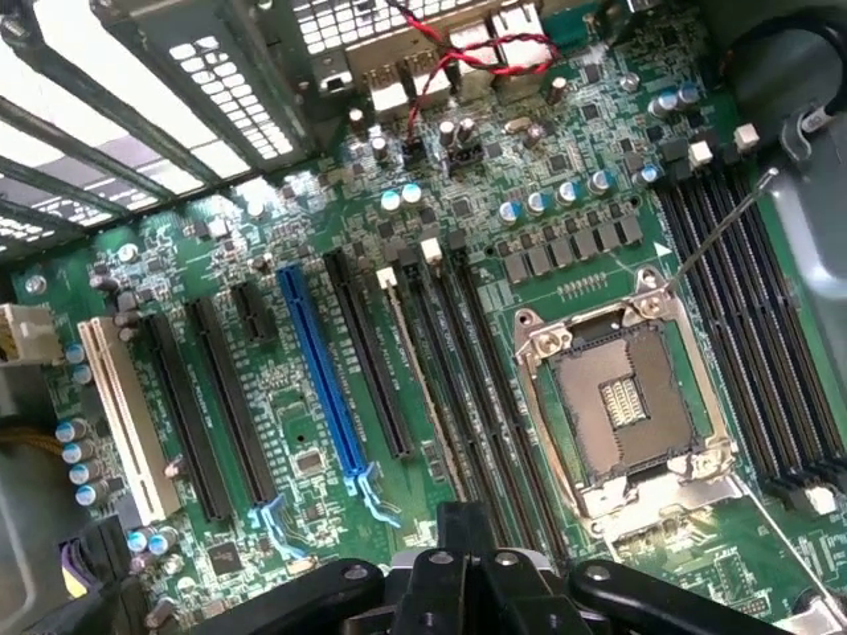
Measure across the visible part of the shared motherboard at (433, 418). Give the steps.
Actual size ≈ 30.6 cm
Edge pixels: (129, 545), (795, 267)
Apparent size = √((795 − 129)² + (545 − 267)²) = 722 px
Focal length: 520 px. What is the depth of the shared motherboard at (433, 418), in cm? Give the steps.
Depth = focal length × actual size / apparent size = 520 × 30.6 / 722 = 22.0 cm
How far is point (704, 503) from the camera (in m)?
0.210
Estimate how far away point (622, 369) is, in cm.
22.2
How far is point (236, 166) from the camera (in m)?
0.211
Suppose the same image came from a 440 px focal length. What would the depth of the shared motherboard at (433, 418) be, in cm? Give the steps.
Depth = focal length × actual size / apparent size = 440 × 30.6 / 722 = 18.6 cm
